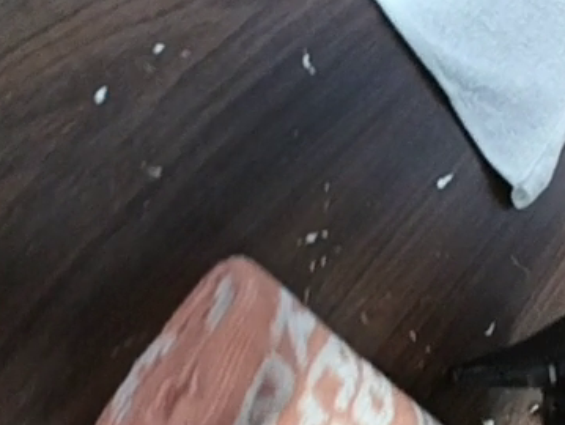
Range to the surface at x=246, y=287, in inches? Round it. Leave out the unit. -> 5
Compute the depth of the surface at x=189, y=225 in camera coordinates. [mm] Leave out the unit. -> 146
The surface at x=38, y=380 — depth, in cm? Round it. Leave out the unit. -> 12
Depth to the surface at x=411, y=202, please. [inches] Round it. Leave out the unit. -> 7
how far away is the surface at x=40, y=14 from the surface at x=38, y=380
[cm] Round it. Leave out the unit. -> 9
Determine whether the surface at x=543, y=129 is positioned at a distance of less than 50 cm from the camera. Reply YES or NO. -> YES
